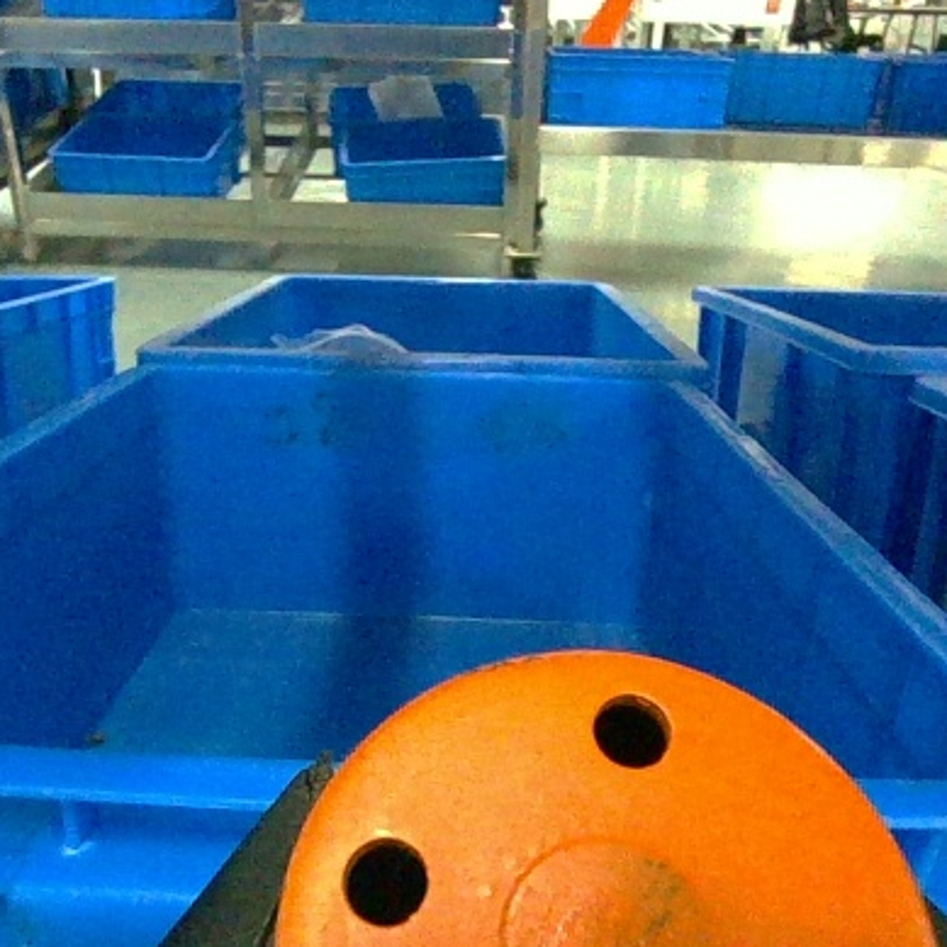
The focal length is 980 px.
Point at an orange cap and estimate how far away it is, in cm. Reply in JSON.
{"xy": [592, 901], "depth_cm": 6.3}
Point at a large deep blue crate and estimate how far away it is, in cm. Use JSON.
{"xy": [814, 366], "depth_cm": 67.5}
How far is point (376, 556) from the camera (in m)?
0.60
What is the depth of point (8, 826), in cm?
18.7
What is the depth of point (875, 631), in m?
0.27
